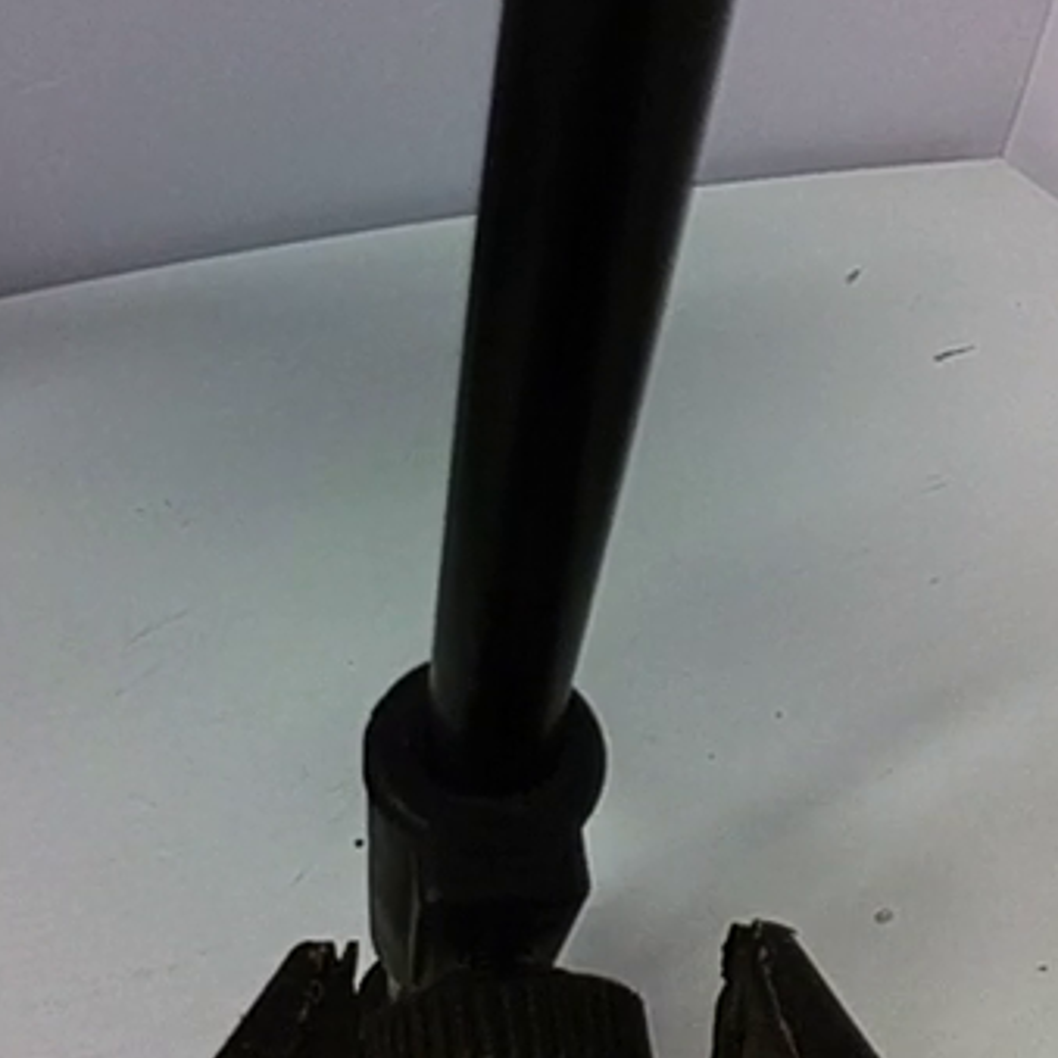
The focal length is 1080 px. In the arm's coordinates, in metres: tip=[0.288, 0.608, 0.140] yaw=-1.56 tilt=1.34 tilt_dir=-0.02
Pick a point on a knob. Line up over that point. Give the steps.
Knob: pixel (497, 1043)
Going straight down, the gripper lands at: (539, 989)
Error right in the image ≈ -0.005 m
Error up in the image ≈ -0.013 m
Image right, in the arm's axes = (cos(yaw), sin(yaw)) = (cos(-1.56), sin(-1.56)) = (0.011, -1.000)
Image up, in the arm's axes = (-sin(yaw), cos(yaw)) = (1.000, 0.011)
Move = error right × image right + error up × image up = -0.005 × (0.011, -1.000) + (-0.013) × (1.000, 0.011) = (-0.013, 0.005) m
New position = tip + move = (0.288, 0.608) + (-0.013, 0.005) = (0.275, 0.613) m
Distance to move = √((-0.013)² + 0.005²) = 0.014 m
Lined up before moving (within 0.02 m)? 0.014 < 0.02, so yes
